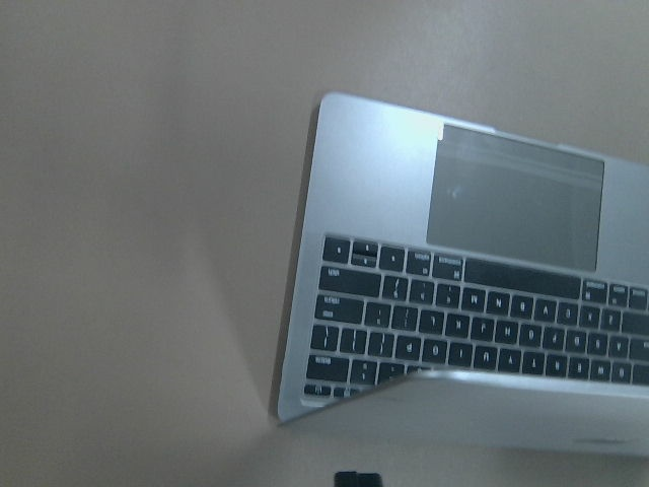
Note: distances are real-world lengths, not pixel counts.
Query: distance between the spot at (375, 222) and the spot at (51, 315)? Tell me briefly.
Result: Looks like 8.2 inches.
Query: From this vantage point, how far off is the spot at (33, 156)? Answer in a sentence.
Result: The spot at (33, 156) sits about 11.1 inches away.
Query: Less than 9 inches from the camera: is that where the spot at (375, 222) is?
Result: No
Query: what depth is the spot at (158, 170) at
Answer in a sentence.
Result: I'd say 11.6 inches.
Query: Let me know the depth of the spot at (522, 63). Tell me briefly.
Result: 14.1 inches, roughly.
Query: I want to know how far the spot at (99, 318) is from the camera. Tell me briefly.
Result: Looks like 11.2 inches.
